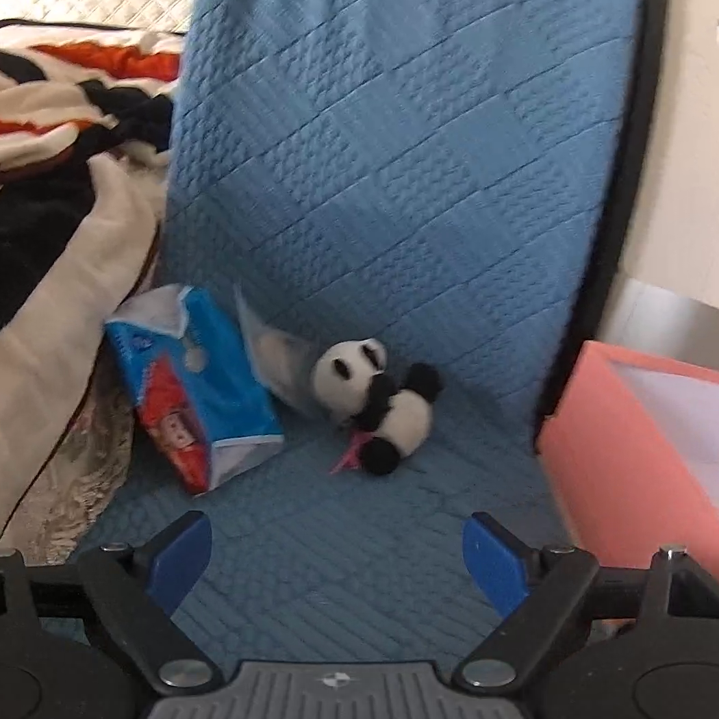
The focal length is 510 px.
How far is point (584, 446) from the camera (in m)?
0.395
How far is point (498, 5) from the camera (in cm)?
29.2
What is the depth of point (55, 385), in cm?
25.0
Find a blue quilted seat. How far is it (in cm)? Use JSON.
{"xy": [353, 560], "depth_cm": 32.5}
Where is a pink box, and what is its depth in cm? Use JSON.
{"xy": [634, 450], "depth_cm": 32.4}
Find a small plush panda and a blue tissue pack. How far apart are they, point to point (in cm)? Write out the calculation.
Small plush panda: pixel (381, 399), depth: about 39.2 cm
Blue tissue pack: pixel (196, 389), depth: about 36.4 cm
Difference across the image: about 13.6 cm
Depth difference = 39.2 - 36.4 = 2.8 cm
Total distance = sqrt(difference across the image^2 + depth difference^2) = sqrt(13.6^2 + 2.8^2) = 13.9 cm
